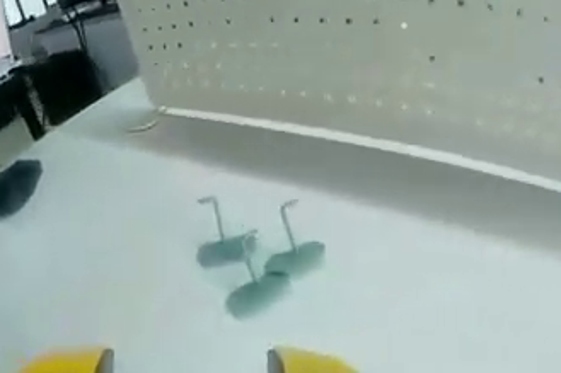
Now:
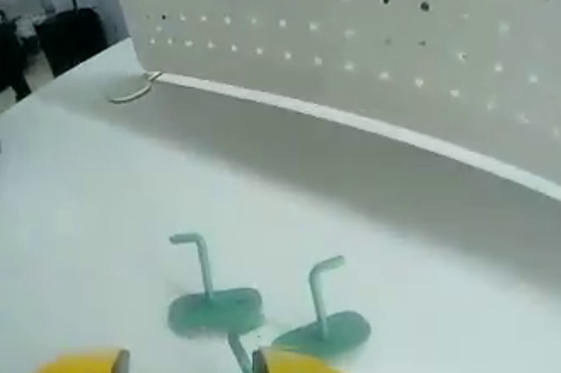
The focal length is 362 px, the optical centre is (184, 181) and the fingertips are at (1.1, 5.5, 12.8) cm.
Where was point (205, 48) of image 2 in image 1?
[210, 85]
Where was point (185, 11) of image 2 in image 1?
[191, 57]
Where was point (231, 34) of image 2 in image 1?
[228, 74]
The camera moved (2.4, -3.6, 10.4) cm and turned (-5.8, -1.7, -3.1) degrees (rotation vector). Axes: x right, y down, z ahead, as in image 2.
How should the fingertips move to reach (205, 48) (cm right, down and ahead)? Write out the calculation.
In image 1: (210, 85)
Lens distortion: too large to triangulate
Depth ≈ 30.9 cm
Right of the camera ≈ 1.8 cm
Down from the camera ≈ -11.9 cm
From the fingertips = (right, down, depth) − fingertips = (1.8, -11.9, 30.9) − (1.1, 5.5, 12.8) = (0.7, -17.4, 18.1) cm
Is that point where the fingertips would close? no
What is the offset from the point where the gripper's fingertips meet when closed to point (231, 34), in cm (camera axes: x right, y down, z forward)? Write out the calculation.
In image 1: (228, 74)
Lens distortion: too large to triangulate
Depth ≈ 28.0 cm
Right of the camera ≈ 3.8 cm
Down from the camera ≈ -12.1 cm
From the fingertips = (right, down, depth) − fingertips = (3.8, -12.1, 28.0) − (1.1, 5.5, 12.8) = (2.7, -17.6, 15.2) cm
Is that point where the fingertips would close? no
